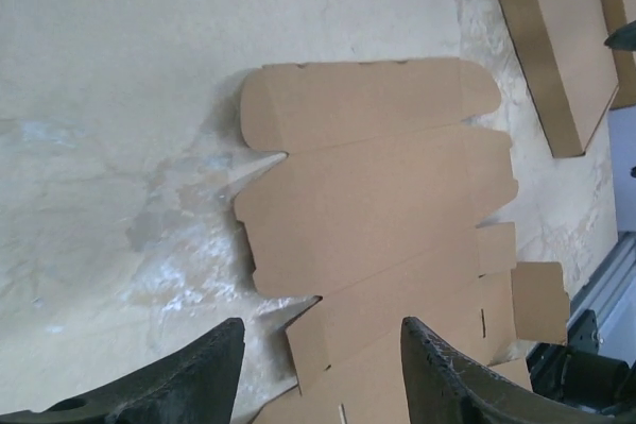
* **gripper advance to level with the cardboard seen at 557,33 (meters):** 0.332
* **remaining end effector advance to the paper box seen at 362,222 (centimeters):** 13.0
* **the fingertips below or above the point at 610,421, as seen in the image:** above
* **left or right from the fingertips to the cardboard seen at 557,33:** right
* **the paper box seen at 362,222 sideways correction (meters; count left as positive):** -0.021
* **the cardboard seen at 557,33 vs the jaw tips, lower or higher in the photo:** higher
